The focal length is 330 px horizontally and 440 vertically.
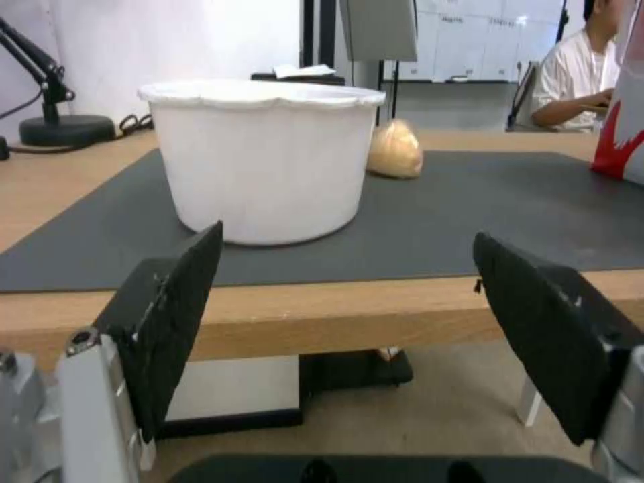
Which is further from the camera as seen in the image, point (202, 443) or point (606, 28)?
point (606, 28)

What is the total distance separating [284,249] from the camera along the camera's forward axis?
11.81 inches

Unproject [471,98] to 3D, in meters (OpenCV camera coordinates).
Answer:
(1.395, -1.020, 3.044)

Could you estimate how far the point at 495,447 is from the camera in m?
1.105

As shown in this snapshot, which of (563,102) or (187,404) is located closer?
(187,404)

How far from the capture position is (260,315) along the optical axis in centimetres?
23.7

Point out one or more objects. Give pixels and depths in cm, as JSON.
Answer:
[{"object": "bowl", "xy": [262, 162], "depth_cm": 26.7}]

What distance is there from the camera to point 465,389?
130.0 cm

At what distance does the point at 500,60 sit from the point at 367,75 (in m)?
1.183

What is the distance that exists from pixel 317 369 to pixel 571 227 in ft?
3.322

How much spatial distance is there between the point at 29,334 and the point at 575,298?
0.299 meters

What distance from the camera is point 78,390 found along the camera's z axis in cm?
6.8

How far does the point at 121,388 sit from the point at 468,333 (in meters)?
0.242

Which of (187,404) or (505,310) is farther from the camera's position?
(187,404)

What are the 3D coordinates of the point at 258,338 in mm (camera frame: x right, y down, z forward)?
(-47, 53, 240)

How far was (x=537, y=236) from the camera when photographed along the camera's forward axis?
1.119ft

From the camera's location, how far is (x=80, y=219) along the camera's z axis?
1.097 feet

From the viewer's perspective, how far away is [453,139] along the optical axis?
76.2 centimetres
